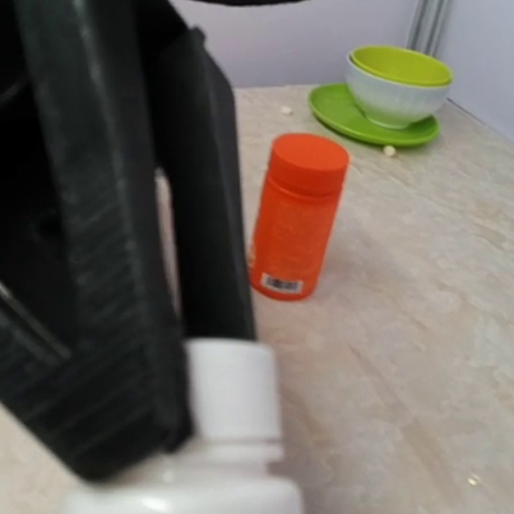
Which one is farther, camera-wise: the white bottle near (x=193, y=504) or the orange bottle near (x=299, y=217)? the orange bottle
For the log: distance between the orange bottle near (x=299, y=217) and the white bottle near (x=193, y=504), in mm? The distance is about 352 millimetres.
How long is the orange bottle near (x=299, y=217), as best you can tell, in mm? About 115 millimetres, I think.
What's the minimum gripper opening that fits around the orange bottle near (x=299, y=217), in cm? Something like 4.9 centimetres.
